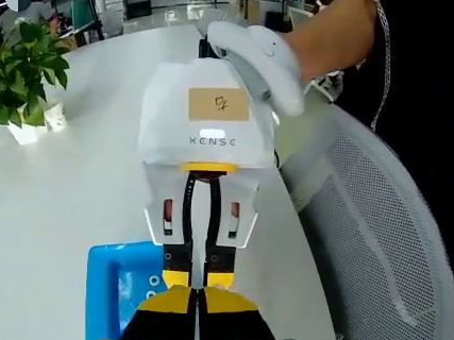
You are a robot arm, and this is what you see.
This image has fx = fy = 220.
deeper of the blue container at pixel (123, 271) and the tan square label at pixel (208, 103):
blue container
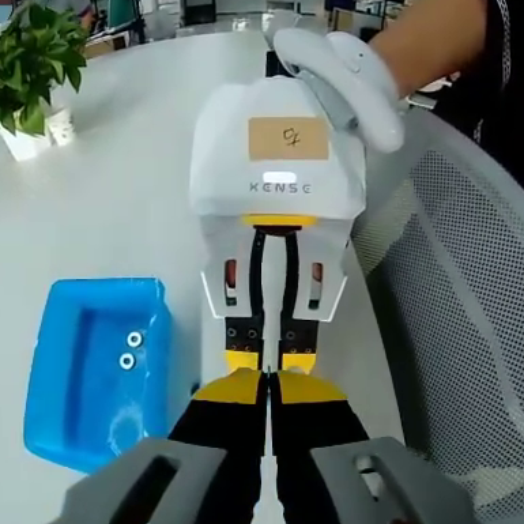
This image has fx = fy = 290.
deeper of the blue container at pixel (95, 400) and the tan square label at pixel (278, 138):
blue container
